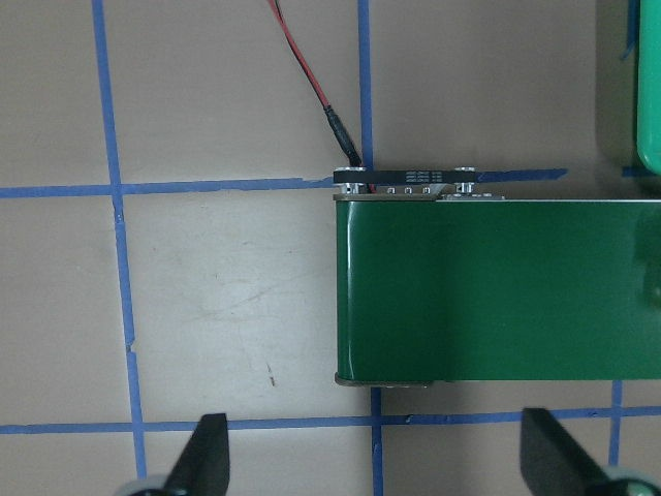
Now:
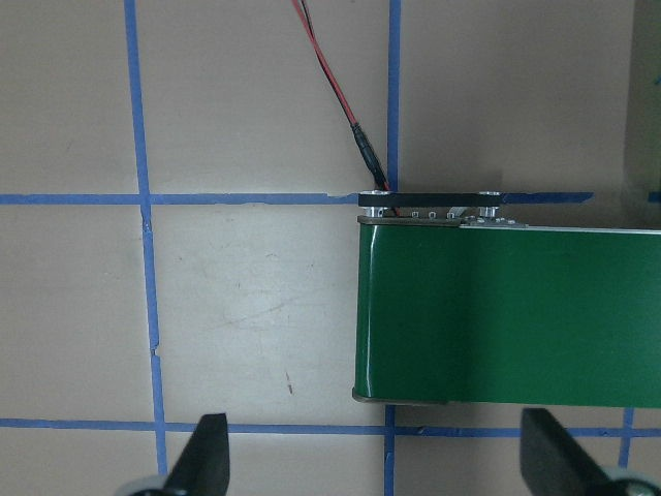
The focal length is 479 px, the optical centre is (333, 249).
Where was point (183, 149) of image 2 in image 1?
[154, 137]
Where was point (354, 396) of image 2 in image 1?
[337, 380]
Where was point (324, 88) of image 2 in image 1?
[296, 71]
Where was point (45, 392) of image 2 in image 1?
[16, 395]
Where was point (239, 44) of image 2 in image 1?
[208, 30]
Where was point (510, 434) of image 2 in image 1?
[498, 419]
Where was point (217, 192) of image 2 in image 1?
[190, 180]
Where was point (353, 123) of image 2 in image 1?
[326, 105]
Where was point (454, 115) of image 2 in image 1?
[427, 94]
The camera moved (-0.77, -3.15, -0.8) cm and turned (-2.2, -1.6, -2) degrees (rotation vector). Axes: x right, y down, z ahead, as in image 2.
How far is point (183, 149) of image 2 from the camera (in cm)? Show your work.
Match in image 1: (154, 137)
Lens distortion: small
Without the rotation = (154, 137) rotated by (2.2, 1.6, 2) degrees = (172, 113)
Disparity in y = 113 - 149 = -36 px
Pixels from centre = 113 - 249 = -136 px
Depth = (focal length · move down - pixels from centre · move ahead) / disparity = (479 · (-3.15) - (-136) · (-0.8)) / (-36) = (-1508.85 - 108.8) / (-36) = -1617.65 / (-36) = 44.9 cm
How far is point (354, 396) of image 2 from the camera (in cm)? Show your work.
Match in image 1: (337, 380)
Lens distortion: small
Without the rotation = (337, 380) rotated by (2.2, 1.6, 2) degrees = (346, 361)
Disparity in y = 361 - 396 = -35 px
Pixels from centre = 361 - 249 = 112 px
Depth = (focal length · move down - pixels from centre · move ahead) / disparity = (479 · (-3.15) - 112 · (-0.8)) / (-35) = (-1508.85 - (-89.6)) / (-35) = -1419.25 / (-35) = 40.5 cm
